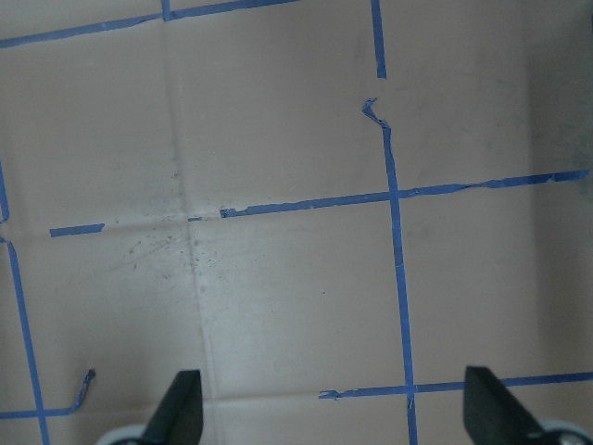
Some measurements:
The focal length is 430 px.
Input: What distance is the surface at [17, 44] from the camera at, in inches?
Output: Depth: 20.5in.
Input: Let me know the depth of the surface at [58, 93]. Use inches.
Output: The depth is 20.6in.
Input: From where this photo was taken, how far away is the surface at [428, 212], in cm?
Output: Close to 50.3cm.
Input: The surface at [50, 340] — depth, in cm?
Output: 56.0cm, roughly.
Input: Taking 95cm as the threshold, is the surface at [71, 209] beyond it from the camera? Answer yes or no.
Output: no
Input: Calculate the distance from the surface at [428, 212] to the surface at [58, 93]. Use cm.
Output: About 47.1cm apart.
